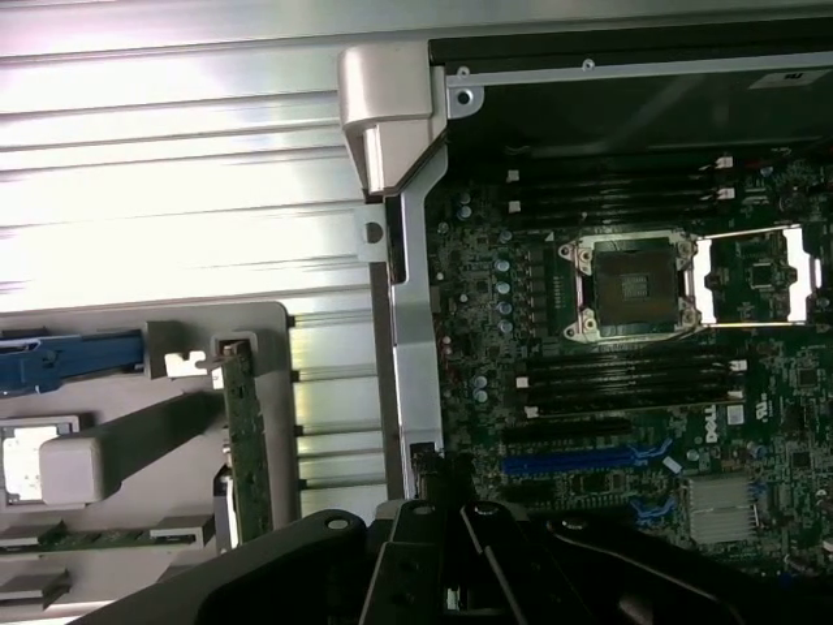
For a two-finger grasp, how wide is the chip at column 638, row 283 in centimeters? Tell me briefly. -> 6 cm wide.
